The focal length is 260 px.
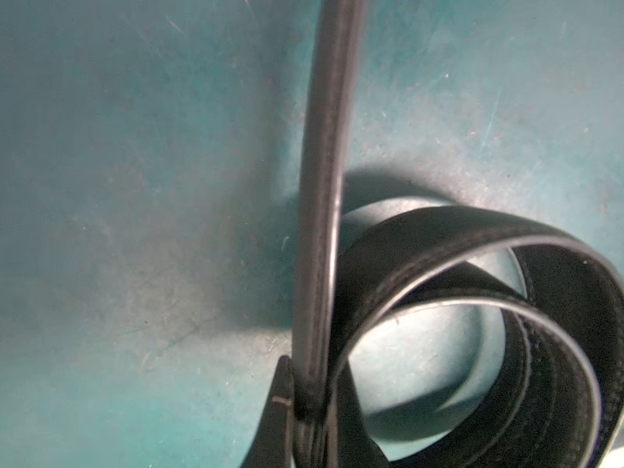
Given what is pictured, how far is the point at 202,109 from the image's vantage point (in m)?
0.10

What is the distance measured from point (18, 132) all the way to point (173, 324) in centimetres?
9.2

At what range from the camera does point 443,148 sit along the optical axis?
0.10m

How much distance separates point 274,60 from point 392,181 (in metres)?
0.06

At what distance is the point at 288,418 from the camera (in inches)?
2.76

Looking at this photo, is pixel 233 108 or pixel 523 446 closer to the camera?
pixel 233 108

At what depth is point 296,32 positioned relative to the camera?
92mm

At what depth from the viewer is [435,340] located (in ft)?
0.41

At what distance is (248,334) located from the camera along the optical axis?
118mm

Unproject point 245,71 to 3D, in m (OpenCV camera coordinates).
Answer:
(-0.025, -0.056, 0.094)

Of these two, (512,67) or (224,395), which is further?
(224,395)

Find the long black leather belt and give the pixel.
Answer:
(322,162)

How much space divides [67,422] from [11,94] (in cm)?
13.9

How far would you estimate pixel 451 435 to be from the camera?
0.14 metres

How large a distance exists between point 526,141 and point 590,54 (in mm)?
34

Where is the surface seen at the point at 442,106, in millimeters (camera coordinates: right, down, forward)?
(49, -45, 101)

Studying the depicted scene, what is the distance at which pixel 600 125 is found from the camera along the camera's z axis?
0.11 m

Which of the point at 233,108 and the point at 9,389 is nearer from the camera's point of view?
the point at 233,108
